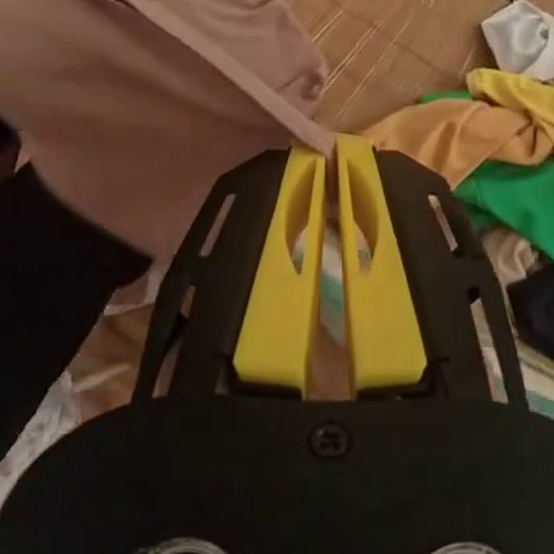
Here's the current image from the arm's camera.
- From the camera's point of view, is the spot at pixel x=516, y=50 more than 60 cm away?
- nope
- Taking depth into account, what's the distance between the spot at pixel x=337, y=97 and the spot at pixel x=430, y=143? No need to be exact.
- 12 cm
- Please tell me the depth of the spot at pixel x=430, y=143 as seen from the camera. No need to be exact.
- 33 cm
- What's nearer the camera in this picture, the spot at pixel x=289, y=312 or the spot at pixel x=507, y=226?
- the spot at pixel x=289, y=312
